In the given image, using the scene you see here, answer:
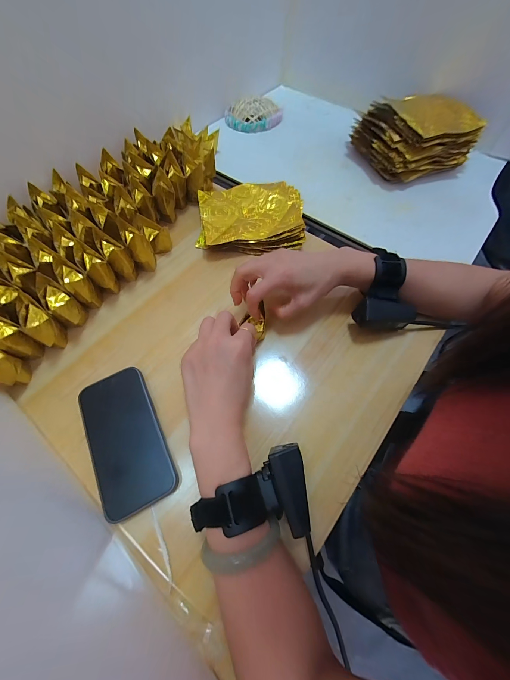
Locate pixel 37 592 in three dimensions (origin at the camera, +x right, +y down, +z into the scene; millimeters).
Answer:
(-245, 286, 285)

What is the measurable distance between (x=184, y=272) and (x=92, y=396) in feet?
0.687

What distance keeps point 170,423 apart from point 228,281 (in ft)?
0.702

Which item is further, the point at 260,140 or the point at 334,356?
the point at 260,140

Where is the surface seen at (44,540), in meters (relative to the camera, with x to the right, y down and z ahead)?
(-0.271, 0.259, 0.325)

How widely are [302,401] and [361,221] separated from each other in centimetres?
34.5

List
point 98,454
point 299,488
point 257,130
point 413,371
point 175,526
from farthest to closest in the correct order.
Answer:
1. point 257,130
2. point 413,371
3. point 98,454
4. point 175,526
5. point 299,488

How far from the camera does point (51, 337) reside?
0.308 metres

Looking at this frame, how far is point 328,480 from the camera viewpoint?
10.15 inches

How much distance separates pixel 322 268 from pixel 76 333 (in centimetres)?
33.5

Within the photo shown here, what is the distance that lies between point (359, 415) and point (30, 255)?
47.4cm

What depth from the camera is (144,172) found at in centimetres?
43.8

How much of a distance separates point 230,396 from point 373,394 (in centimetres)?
17.5

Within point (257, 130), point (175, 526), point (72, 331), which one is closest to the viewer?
point (175, 526)

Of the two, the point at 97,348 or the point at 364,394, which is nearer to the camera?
the point at 364,394

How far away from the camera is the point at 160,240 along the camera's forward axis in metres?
0.385

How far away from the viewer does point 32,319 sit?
0.307 meters

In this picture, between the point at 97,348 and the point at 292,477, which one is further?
the point at 97,348

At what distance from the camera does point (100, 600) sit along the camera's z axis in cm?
29.3

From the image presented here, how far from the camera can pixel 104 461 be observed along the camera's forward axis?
26.8 cm

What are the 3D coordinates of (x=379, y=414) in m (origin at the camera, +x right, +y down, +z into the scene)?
(0.142, 0.085, 0.288)

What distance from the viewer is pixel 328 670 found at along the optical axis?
0.165 meters

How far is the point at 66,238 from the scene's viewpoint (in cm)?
35.5
